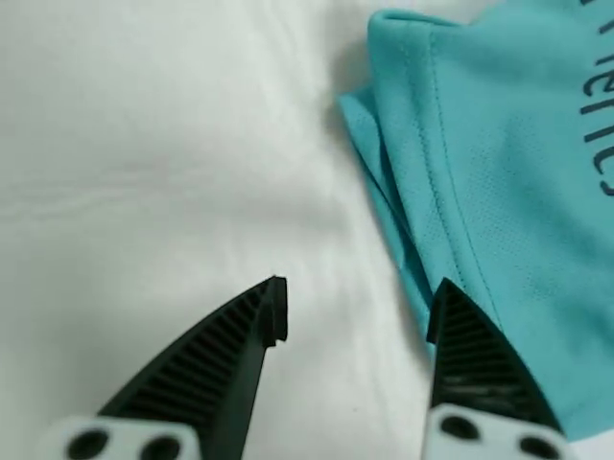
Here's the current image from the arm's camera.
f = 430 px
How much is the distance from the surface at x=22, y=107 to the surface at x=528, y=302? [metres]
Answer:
0.189 metres
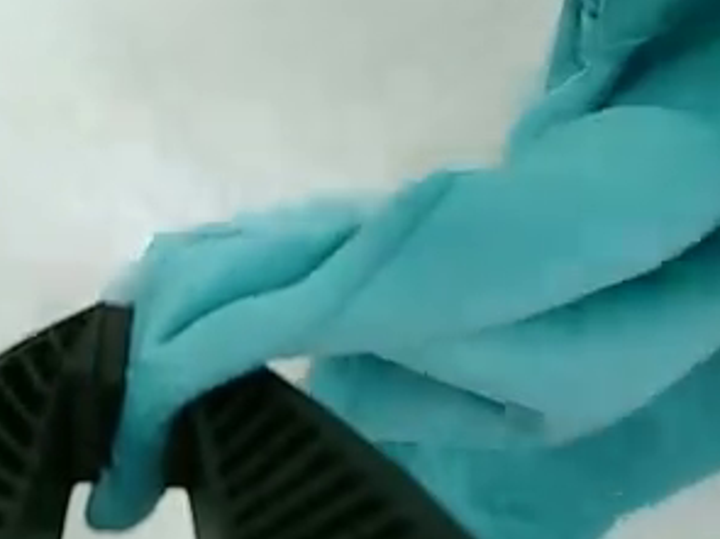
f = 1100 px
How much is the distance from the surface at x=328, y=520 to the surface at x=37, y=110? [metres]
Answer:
0.286 metres
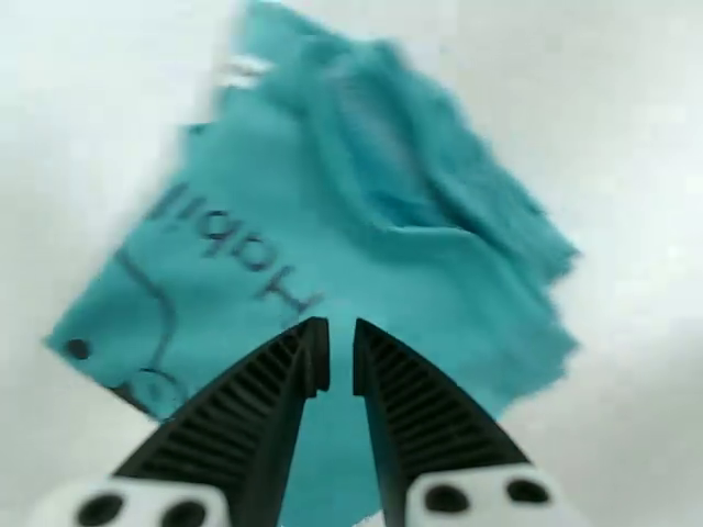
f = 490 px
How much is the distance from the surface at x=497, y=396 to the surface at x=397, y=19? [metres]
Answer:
0.152 metres
